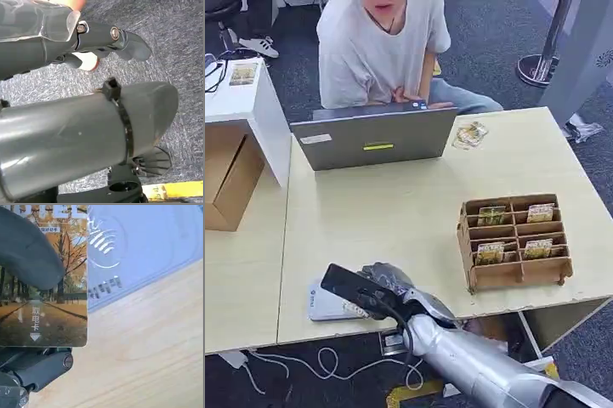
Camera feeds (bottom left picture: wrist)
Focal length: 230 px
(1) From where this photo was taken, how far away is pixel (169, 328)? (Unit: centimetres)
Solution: 21.9 cm
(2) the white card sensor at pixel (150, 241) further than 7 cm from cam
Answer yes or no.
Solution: yes
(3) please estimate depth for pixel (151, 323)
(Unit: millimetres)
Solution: 211 mm
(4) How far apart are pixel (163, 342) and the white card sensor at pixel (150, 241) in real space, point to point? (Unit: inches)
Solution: 4.4 in
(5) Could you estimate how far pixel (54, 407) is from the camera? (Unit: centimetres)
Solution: 22.8 cm
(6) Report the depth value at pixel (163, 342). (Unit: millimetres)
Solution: 225 mm
